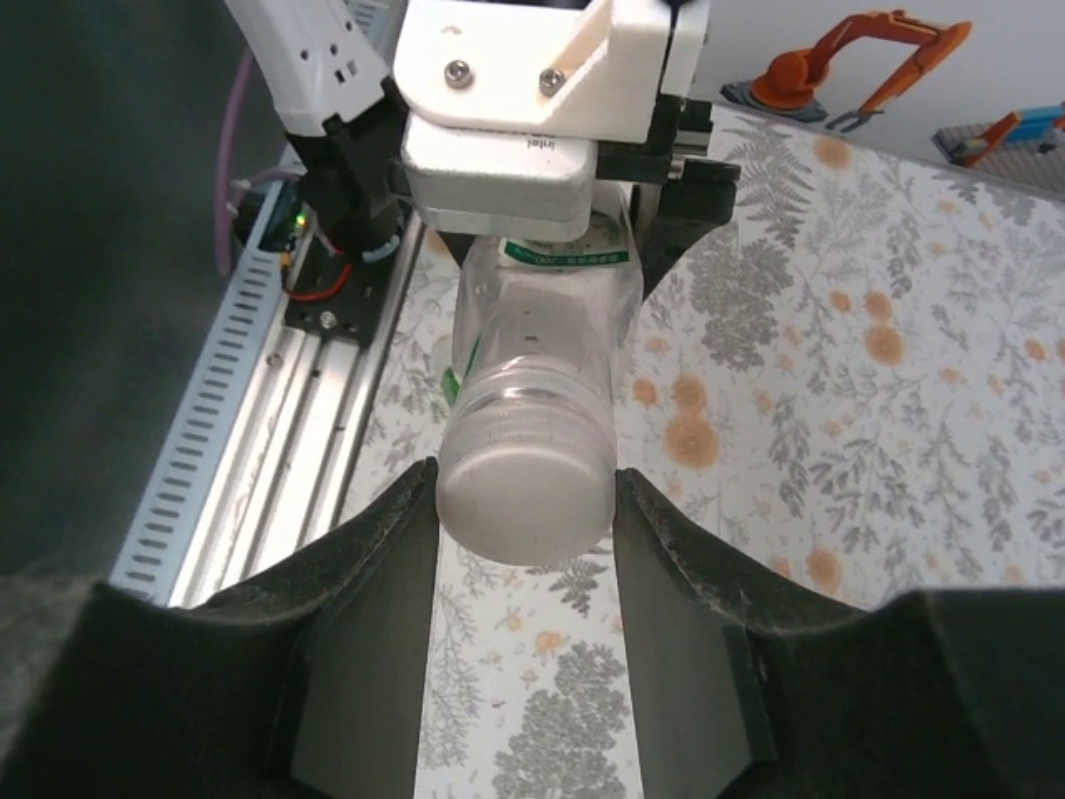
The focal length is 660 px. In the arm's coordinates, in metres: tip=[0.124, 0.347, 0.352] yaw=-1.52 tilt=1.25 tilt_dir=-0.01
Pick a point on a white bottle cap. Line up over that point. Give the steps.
White bottle cap: pixel (525, 490)
Where the gripper would land: (528, 481)
Offset right in the image ~ -0.003 m
Offset up in the image ~ -0.005 m
Image right, in the arm's axes = (cos(yaw), sin(yaw)) = (cos(-1.52), sin(-1.52)) = (0.051, -0.999)
Image up, in the arm's axes = (-sin(yaw), cos(yaw)) = (0.999, 0.051)
Move = offset right * image right + offset up * image up = -0.003 * (0.051, -0.999) + (-0.005) * (0.999, 0.051) = (-0.005, 0.003) m
Goal = tip + move = (0.124, 0.347) + (-0.005, 0.003) = (0.119, 0.350) m
Distance to move = sqrt((-0.005)**2 + 0.003**2) = 0.006 m
Lined up before moving (within 0.02 m)? 0.006 < 0.02, so yes
